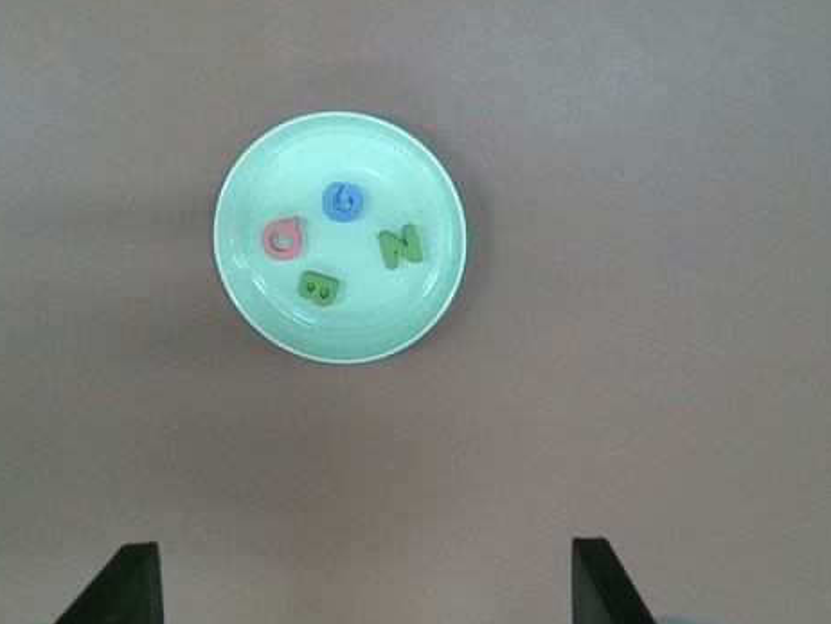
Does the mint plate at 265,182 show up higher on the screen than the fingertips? yes
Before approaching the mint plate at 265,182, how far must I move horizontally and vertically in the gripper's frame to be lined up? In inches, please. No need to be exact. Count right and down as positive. [-4, -4]
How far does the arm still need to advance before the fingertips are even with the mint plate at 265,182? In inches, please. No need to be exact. 16
